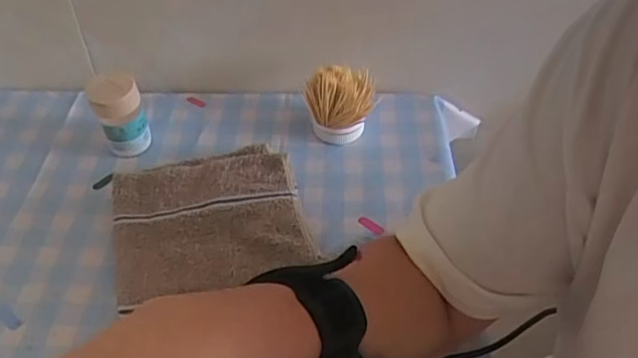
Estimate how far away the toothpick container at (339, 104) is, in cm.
61.2
